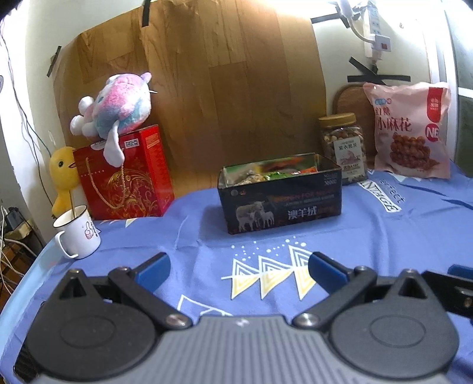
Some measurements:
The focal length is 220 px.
[request] Suppose the camera sits at the origin with axes x right, y up, z backward. Where, in mm, is the white mug?
[reply] (-318, -61, -341)
